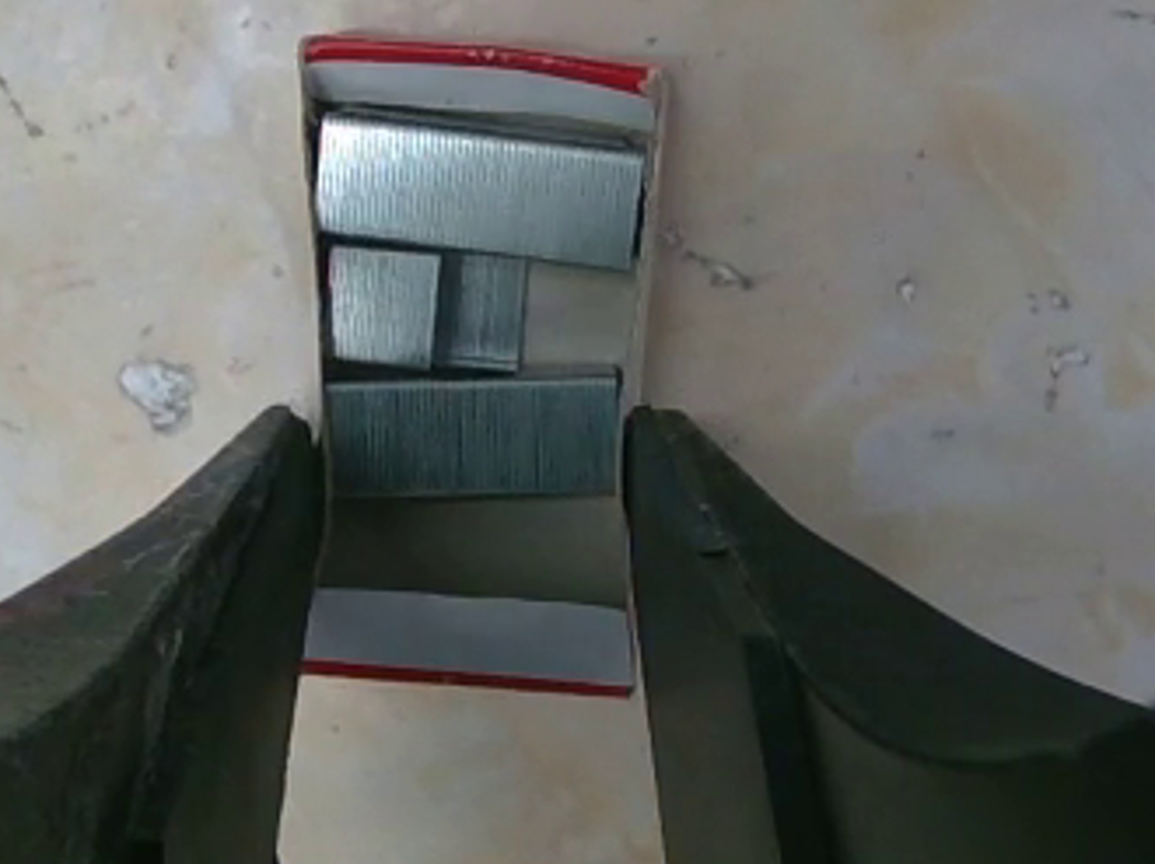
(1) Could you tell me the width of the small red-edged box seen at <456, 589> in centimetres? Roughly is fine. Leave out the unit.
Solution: 3
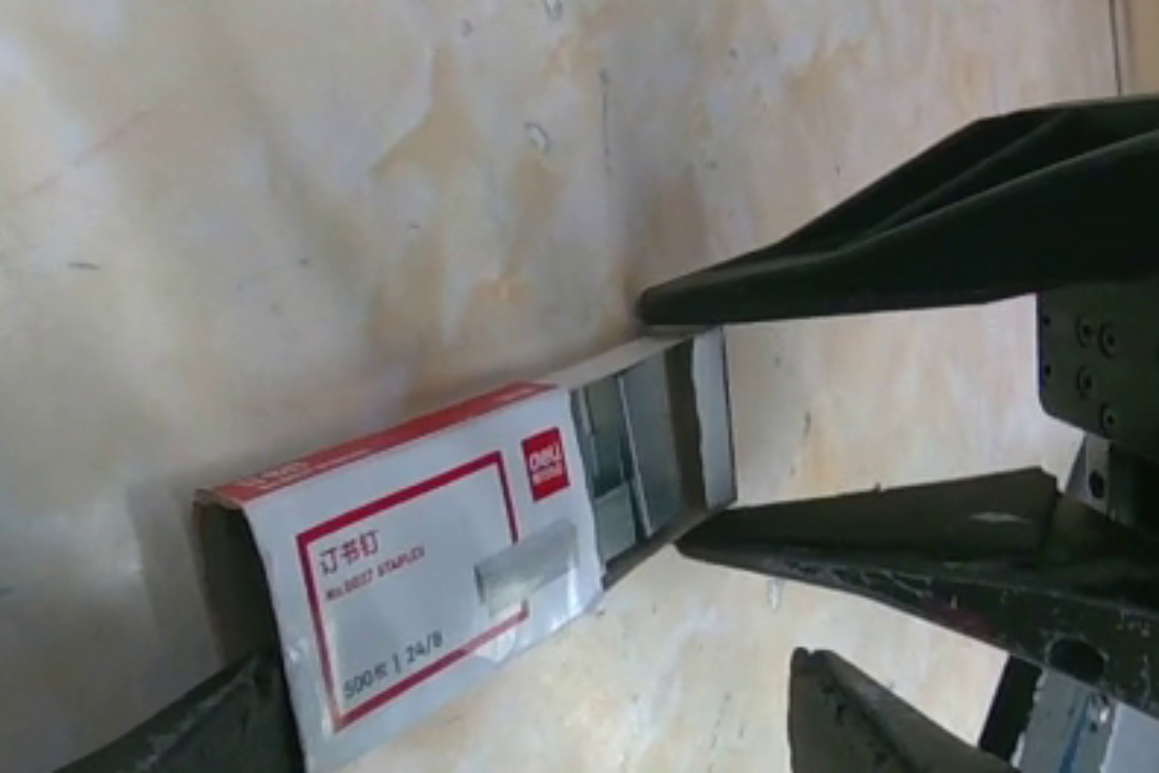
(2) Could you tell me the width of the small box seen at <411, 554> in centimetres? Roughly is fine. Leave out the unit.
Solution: 4
